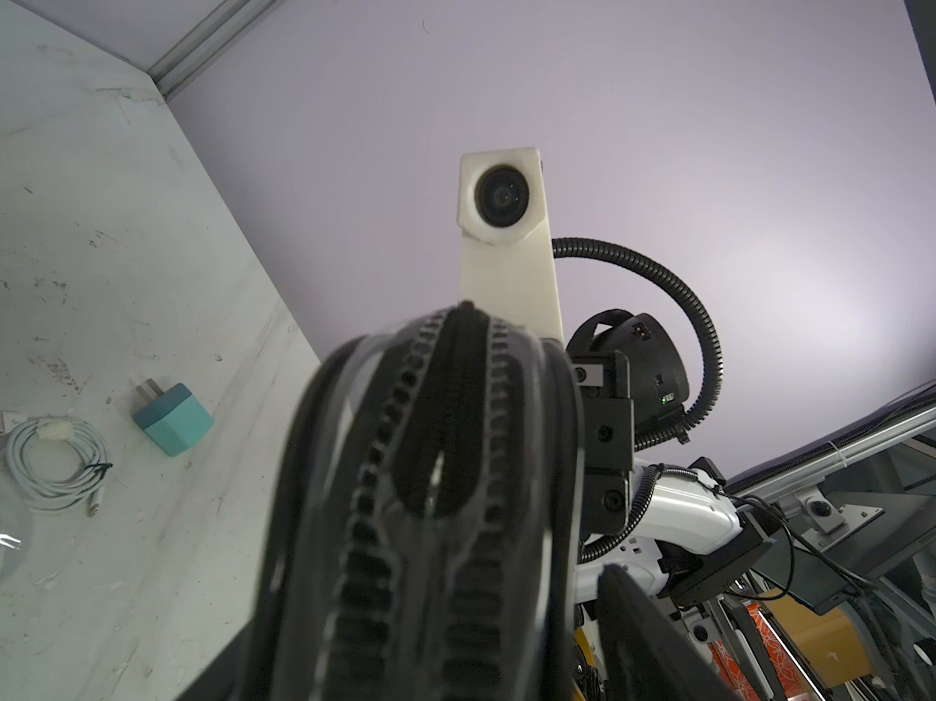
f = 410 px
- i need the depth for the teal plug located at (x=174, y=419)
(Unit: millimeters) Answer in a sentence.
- The estimated depth of the teal plug located at (x=174, y=419) from the camera is 342 mm.
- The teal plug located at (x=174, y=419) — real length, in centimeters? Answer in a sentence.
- The length of the teal plug located at (x=174, y=419) is about 7.3 cm.
